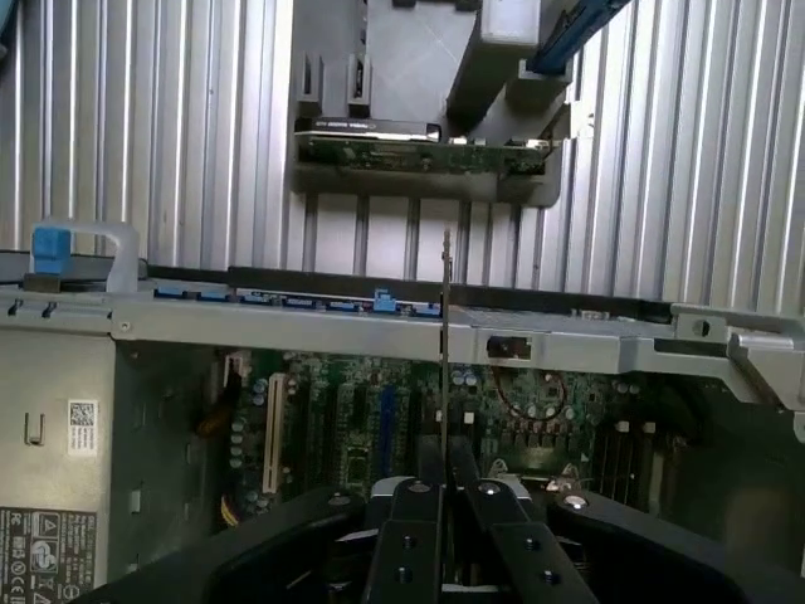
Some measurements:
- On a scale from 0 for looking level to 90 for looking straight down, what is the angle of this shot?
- 87 deg
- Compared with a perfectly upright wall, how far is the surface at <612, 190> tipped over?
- 90 deg
